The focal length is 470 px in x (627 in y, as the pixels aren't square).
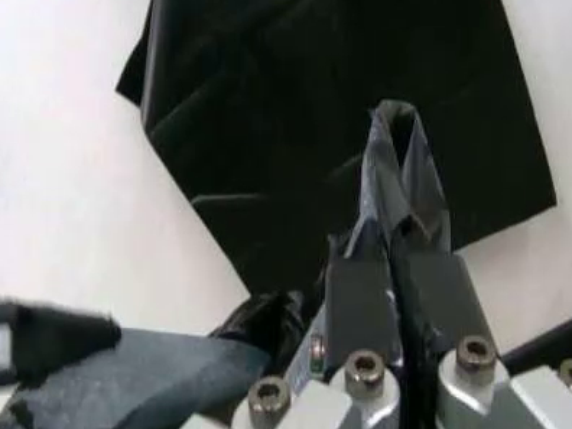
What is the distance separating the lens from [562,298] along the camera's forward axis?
508 millimetres

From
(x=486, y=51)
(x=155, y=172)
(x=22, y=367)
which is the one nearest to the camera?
(x=22, y=367)

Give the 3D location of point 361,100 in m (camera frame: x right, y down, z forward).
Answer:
(0.070, -0.077, 0.424)

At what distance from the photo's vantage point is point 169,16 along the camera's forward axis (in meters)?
0.415

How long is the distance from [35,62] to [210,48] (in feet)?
0.586

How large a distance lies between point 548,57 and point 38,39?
0.475 meters

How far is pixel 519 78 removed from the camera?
39.1cm

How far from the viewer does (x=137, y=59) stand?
0.446 metres

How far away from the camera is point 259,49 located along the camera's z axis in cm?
41.9

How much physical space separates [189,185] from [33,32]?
17.6 centimetres

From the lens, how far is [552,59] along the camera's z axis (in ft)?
1.368

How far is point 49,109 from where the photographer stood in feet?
1.607

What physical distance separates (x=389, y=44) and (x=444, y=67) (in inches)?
1.97

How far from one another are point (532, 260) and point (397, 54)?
0.804ft

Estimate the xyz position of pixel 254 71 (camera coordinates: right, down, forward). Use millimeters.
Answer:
(-26, -95, 425)

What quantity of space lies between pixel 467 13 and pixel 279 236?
0.768 ft

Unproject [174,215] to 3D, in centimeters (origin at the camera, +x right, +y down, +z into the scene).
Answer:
(-11.8, 0.1, 52.1)

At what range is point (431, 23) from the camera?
15.20 inches

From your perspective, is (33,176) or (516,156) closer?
(516,156)

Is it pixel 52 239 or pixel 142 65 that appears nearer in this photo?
pixel 142 65

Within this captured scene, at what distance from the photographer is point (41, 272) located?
563 mm

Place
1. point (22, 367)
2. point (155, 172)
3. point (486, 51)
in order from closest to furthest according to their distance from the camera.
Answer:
point (22, 367), point (486, 51), point (155, 172)

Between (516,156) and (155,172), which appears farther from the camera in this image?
(155,172)
